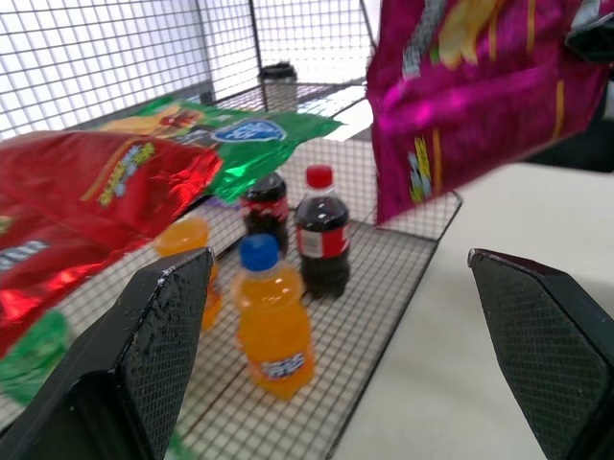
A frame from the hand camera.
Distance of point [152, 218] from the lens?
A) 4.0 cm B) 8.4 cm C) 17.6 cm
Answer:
C) 17.6 cm
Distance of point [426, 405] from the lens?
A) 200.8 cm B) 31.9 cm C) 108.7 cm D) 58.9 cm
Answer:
B) 31.9 cm
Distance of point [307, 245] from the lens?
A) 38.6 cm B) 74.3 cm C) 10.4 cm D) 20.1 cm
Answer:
A) 38.6 cm
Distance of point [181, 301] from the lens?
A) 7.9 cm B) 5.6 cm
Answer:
A) 7.9 cm
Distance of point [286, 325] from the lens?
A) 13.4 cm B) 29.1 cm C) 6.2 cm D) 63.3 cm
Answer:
B) 29.1 cm
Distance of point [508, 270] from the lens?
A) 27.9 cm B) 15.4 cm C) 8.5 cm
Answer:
C) 8.5 cm
